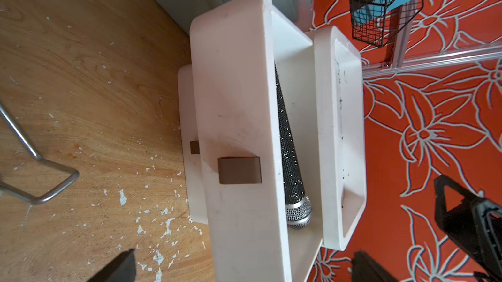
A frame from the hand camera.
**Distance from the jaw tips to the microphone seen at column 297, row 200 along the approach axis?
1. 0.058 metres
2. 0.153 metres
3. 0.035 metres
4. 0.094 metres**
2

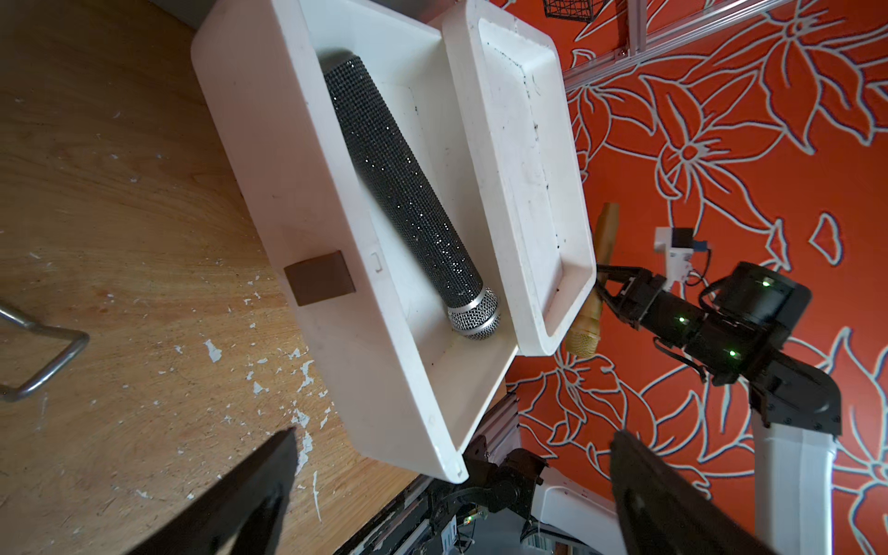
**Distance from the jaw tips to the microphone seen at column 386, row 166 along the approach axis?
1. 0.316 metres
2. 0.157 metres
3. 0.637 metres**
2

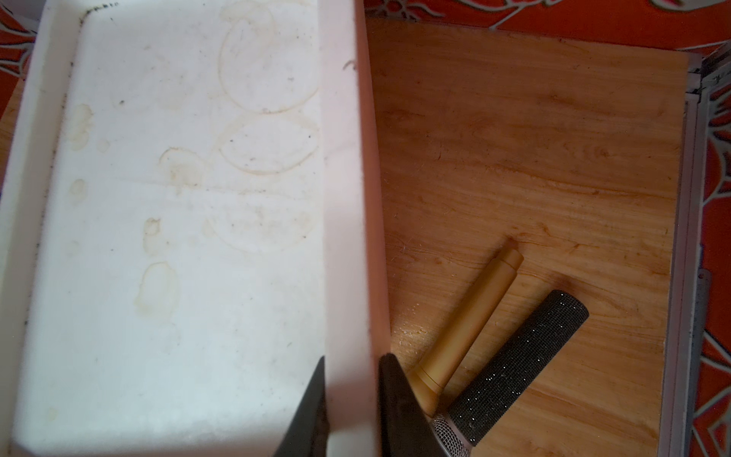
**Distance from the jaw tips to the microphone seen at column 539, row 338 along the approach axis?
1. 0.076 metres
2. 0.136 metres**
2

